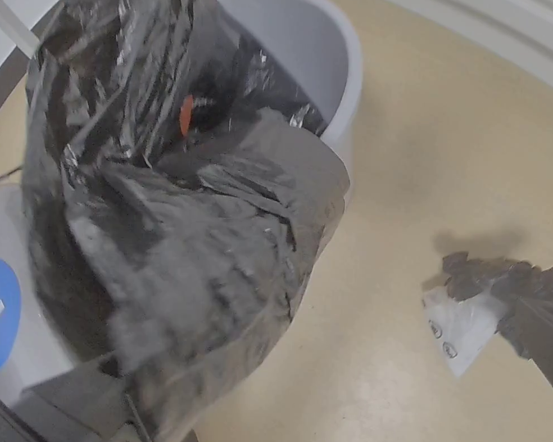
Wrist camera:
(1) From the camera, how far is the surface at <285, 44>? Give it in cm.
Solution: approx. 26.0 cm
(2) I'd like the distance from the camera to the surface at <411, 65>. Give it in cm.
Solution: approx. 41.2 cm
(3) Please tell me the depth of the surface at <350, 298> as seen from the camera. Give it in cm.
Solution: approx. 37.3 cm
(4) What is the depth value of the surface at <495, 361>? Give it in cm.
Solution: approx. 29.4 cm
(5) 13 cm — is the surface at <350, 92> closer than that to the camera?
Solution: no
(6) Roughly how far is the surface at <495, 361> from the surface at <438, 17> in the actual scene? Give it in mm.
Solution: approx. 589 mm
